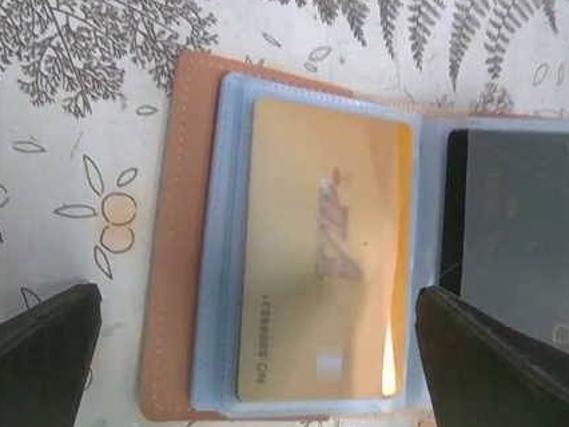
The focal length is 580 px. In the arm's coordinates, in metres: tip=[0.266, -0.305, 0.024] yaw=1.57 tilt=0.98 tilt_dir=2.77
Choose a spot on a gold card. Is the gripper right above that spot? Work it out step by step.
Gold card: at (323, 326)
Spot straight below the gripper: (236, 293)
Offset right in the picture ~ 0.025 m
Offset up in the picture ~ -0.011 m
Picture right, in the arm's axes = (cos(yaw), sin(yaw)) = (cos(1.57), sin(1.57)) = (0.001, 1.000)
Picture up, in the arm's axes = (-sin(yaw), cos(yaw)) = (-1.000, 0.001)
Move = offset right * picture right + offset up * picture up = 0.025 * (0.001, 1.000) + (-0.011) * (-1.000, 0.001) = (0.011, 0.025) m
Goal = tip + move = (0.266, -0.305) + (0.011, 0.025) = (0.277, -0.280) m
Length of the move = sqrt(0.011**2 + 0.025**2) = 0.027 m
Lined up (within 0.02 m)? 0.027 >= 0.02, so no
